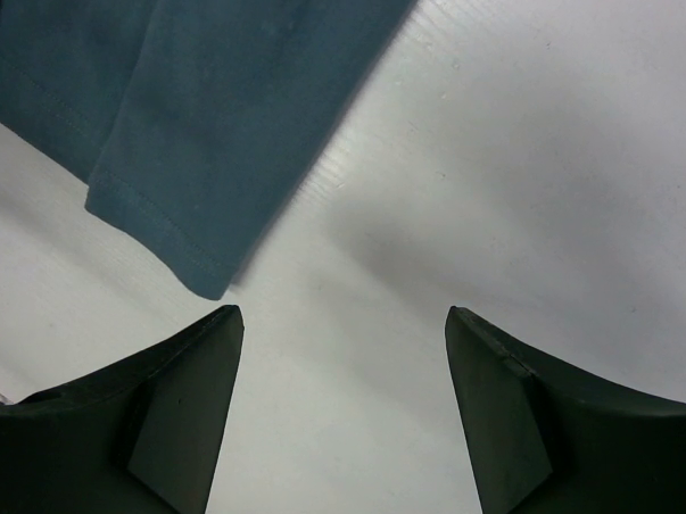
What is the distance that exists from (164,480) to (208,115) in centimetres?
13.9

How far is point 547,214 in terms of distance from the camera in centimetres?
17.1

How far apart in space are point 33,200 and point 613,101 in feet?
0.85

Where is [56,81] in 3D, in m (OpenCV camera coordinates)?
(-0.124, -0.076, 0.191)

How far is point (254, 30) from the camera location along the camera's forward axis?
0.16 meters

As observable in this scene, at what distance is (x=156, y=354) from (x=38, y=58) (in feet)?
0.54

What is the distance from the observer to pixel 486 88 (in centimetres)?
15.8

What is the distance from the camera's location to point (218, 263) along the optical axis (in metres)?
0.21

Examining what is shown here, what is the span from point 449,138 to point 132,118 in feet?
0.44

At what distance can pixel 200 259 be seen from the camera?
21.5cm

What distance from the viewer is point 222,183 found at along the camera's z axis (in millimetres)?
193

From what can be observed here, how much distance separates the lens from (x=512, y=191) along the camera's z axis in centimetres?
17.0

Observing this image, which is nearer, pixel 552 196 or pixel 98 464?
pixel 98 464

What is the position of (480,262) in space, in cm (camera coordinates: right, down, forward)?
(5.7, 0.2, 18.5)

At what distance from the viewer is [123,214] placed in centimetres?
21.5

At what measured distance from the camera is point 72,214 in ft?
0.73

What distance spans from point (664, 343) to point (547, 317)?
4.7 centimetres

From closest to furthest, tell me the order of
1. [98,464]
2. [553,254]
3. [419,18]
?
[98,464]
[419,18]
[553,254]

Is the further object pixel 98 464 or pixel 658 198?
pixel 658 198

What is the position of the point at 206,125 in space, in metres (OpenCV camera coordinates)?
(-0.056, -0.054, 0.183)

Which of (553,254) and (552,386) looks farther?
(553,254)

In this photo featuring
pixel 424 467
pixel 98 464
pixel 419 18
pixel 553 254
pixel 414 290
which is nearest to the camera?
pixel 98 464

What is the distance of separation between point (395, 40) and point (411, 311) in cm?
11.1
